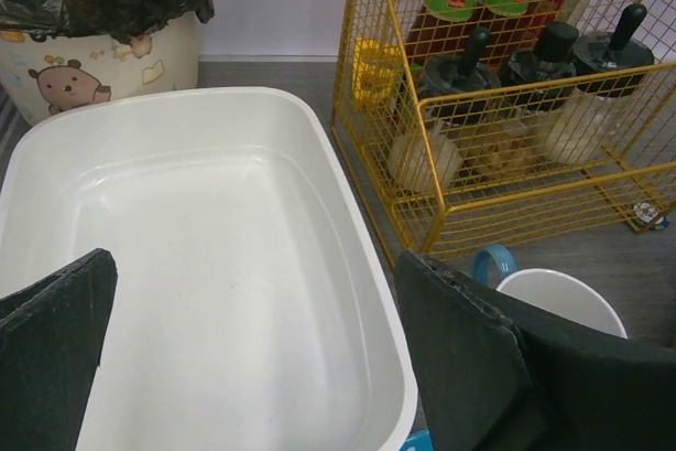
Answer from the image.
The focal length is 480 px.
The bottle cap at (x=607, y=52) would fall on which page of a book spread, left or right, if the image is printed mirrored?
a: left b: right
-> a: left
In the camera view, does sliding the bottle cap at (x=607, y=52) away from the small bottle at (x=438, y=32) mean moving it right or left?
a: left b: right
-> b: right
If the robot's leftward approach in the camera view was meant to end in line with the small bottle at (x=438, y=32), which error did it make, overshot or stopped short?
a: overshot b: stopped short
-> a: overshot
